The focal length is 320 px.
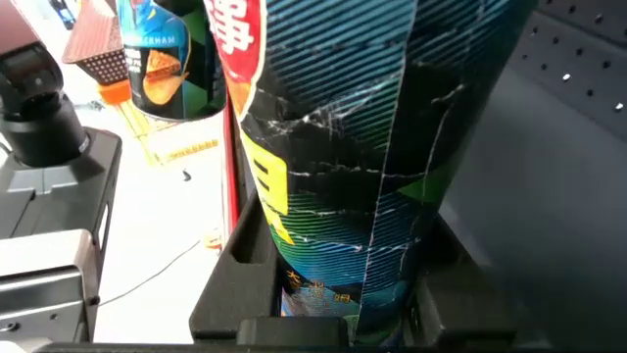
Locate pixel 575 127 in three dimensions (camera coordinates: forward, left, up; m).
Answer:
(0.278, -0.231, 0.042)

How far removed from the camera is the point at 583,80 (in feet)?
0.900

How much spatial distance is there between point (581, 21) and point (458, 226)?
20.9cm

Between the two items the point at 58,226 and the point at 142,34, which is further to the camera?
the point at 58,226

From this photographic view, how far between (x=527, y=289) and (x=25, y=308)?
436 mm

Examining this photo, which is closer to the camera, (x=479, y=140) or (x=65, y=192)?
(x=479, y=140)

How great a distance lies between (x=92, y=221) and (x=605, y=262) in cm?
47.9

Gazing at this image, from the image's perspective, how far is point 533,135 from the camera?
0.926ft

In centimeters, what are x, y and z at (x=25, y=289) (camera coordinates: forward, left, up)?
(31.3, 28.2, -11.3)

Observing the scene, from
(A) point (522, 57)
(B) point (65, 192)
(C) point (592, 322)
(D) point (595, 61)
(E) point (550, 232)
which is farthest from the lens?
(B) point (65, 192)

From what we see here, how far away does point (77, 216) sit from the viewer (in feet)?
1.244

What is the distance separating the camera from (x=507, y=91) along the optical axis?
1.087ft

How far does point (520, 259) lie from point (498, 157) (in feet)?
0.319

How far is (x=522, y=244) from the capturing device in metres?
0.210

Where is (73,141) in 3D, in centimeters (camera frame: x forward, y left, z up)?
(41.8, 31.4, 4.5)

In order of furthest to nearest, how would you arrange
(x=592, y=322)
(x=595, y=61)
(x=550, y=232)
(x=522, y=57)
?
1. (x=522, y=57)
2. (x=595, y=61)
3. (x=550, y=232)
4. (x=592, y=322)

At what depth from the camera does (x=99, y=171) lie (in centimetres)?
42.9

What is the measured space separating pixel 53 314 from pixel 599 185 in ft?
1.632

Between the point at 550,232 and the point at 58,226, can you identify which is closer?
the point at 550,232

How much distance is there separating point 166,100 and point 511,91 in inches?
12.97

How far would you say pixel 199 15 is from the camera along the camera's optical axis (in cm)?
18.3

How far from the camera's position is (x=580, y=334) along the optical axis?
0.171 m

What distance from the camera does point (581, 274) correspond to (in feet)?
0.631
